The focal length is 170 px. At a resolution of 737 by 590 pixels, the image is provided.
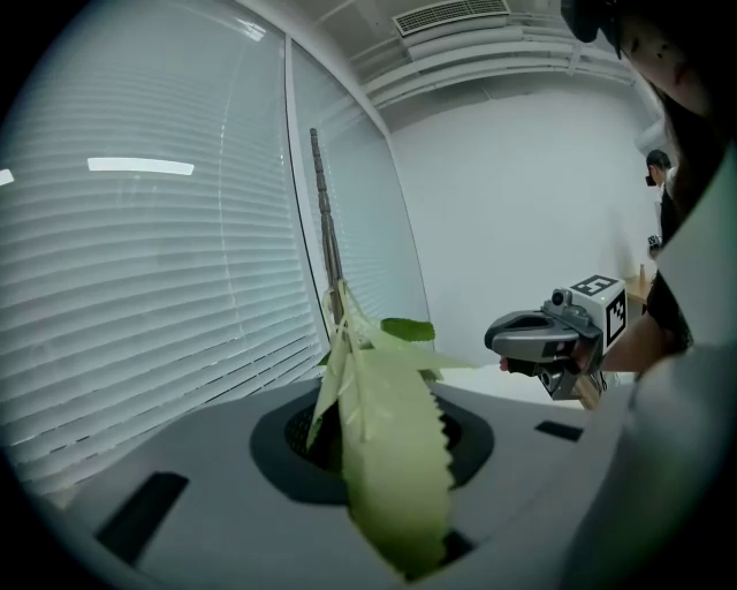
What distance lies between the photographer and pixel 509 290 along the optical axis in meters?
1.09

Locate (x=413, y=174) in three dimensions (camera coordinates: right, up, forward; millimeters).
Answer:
(390, 1014, 1306)

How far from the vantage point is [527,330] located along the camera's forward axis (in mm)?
146

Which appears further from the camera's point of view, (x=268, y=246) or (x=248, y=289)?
(x=268, y=246)

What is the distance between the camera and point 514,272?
1.06 meters

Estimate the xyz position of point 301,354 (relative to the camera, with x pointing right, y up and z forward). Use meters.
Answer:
(-0.132, -0.122, 0.315)

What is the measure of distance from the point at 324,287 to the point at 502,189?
5.016 ft

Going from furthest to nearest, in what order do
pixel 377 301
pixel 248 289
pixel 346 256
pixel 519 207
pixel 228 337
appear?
pixel 519 207 > pixel 377 301 > pixel 346 256 > pixel 248 289 > pixel 228 337

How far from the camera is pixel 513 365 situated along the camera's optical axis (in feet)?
0.61

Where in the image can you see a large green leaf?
(392, 460)

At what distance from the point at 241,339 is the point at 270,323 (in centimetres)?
5.7

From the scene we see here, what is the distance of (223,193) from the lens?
0.21m

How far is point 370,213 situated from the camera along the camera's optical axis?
69.3 centimetres

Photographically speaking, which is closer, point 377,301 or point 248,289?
point 248,289

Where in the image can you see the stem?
(325,226)

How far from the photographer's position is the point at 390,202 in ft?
3.19

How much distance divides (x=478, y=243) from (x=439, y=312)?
0.61m

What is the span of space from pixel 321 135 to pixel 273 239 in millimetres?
463

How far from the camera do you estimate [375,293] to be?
2.044 ft
